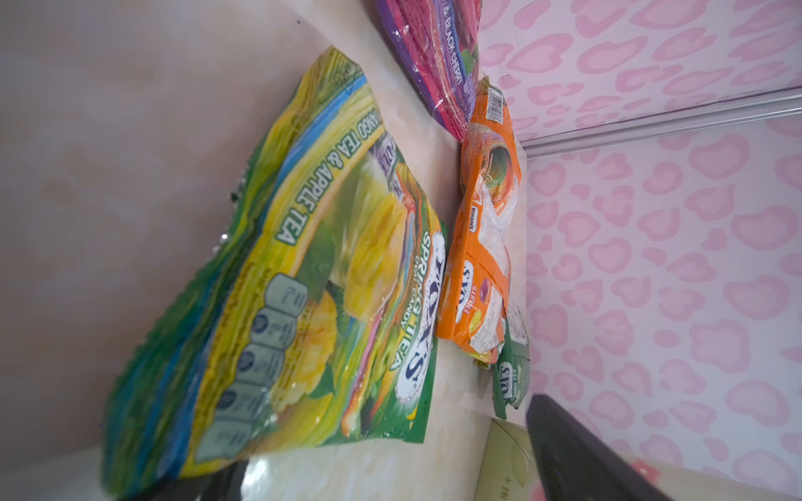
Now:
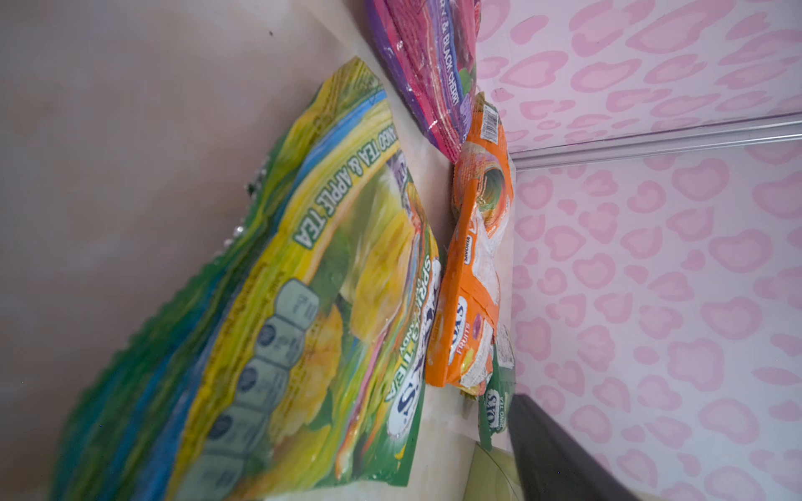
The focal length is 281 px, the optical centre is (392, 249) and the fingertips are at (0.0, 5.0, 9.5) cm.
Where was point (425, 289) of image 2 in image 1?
[426, 264]
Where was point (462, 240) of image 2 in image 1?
[467, 210]
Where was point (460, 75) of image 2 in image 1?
[462, 56]
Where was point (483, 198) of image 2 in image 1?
[489, 174]
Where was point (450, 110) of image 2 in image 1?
[454, 88]
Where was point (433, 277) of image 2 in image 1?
[435, 251]
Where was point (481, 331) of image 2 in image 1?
[488, 295]
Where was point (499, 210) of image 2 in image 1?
[506, 187]
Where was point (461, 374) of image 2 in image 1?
[470, 334]
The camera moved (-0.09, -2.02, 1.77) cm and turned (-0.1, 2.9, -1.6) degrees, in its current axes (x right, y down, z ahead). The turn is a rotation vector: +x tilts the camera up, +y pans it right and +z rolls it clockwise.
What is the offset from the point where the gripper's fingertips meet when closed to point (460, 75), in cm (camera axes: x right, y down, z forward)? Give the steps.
Same point in image 1: (462, 56)
Lens distortion: small, but non-square pixels can throw off triangulation
Depth by eye ≈ 16.1 cm
Right of the camera ≈ 3.9 cm
Down from the camera ≈ -9.3 cm
Offset = (right, down, depth) − fingertips = (3.9, -9.3, 16.1) − (0.0, 5.0, 9.5) = (3.9, -14.3, 6.6) cm
Between the fingers? no
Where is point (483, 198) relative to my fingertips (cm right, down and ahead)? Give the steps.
Same point in image 1: (489, 174)
Lens distortion: small, but non-square pixels can throw off triangulation
Depth by eye ≈ 23.0 cm
Right of the camera ≈ 7.5 cm
Down from the camera ≈ -3.9 cm
Offset = (right, down, depth) − fingertips = (7.5, -3.9, 23.0) − (0.0, 5.0, 9.5) = (7.5, -8.9, 13.5) cm
Between the fingers? no
